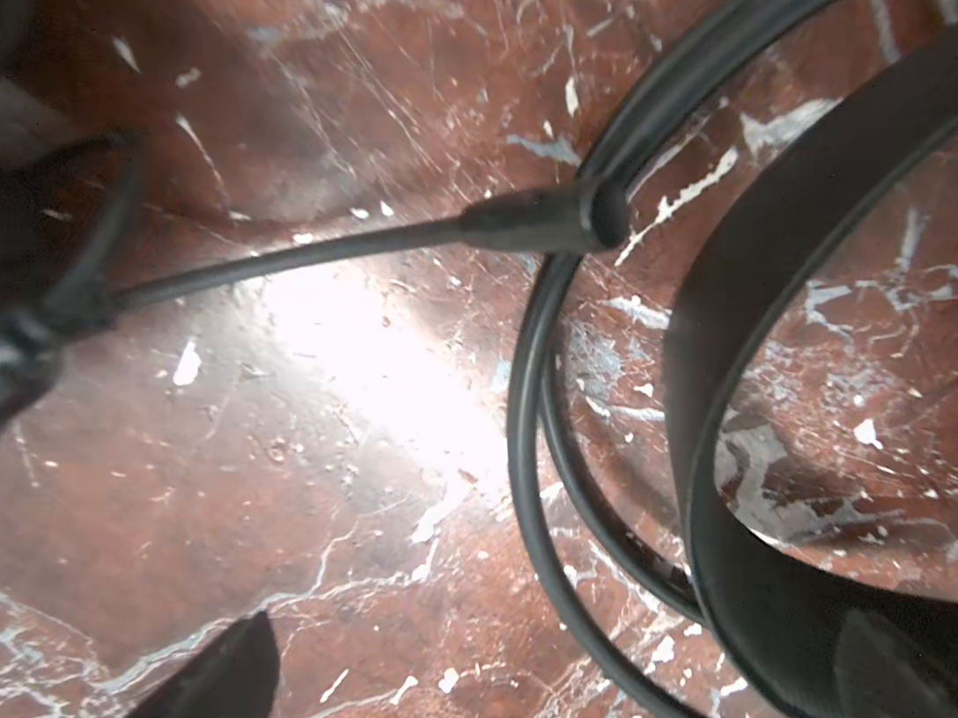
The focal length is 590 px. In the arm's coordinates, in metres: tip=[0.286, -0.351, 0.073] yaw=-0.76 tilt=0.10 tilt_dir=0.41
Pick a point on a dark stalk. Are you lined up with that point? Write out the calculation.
Dark stalk: pixel (350, 252)
Going straight down, the gripper lands at: (539, 479)
Gap right in the image ≈ -0.041 m
Gap up in the image ≈ 0.045 m
Image right, in the arm's axes = (cos(yaw), sin(yaw)) = (cos(-0.76), sin(-0.76)) = (0.725, -0.689)
Image up, in the arm's axes = (-sin(yaw), cos(yaw)) = (0.689, 0.725)
Move = gap right × image right + gap up × image up = -0.041 × (0.725, -0.689) + 0.045 × (0.689, 0.725) = (0.001, 0.061) m
Target = tip + move = (0.286, -0.351) + (0.001, 0.061) = (0.287, -0.290) m
Distance to move = √(0.001² + 0.061²) = 0.061 m
Lined up (within 0.02 m)? 0.061 ≥ 0.02, so no
